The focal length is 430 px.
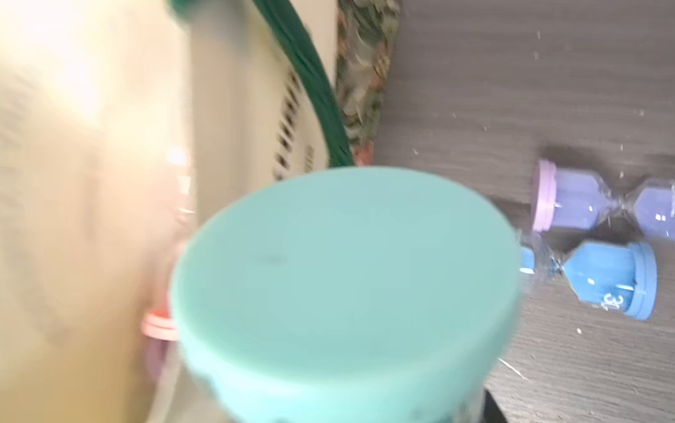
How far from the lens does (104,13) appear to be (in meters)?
0.25

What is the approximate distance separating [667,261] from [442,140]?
16.9cm

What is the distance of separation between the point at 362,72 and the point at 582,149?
16.9 centimetres

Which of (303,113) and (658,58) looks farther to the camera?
(658,58)

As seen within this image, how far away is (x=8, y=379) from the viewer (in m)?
0.25

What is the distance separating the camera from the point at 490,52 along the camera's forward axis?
301 millimetres

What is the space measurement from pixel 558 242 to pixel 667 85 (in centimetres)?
12.4

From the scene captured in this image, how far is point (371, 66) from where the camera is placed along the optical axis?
0.32m

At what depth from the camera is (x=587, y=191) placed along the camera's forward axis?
249mm

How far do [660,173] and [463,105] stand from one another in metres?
0.14

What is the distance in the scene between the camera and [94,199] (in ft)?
0.92

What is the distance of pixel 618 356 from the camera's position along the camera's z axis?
27.2 cm

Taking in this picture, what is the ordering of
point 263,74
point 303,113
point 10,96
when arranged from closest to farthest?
point 263,74
point 303,113
point 10,96

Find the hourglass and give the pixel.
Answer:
(348, 302)

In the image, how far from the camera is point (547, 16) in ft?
0.93

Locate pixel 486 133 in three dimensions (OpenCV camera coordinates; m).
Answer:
(0.111, -0.055, 0.303)

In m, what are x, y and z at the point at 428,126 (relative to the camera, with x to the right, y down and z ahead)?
(0.071, -0.062, 0.320)

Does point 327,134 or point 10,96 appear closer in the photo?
point 327,134
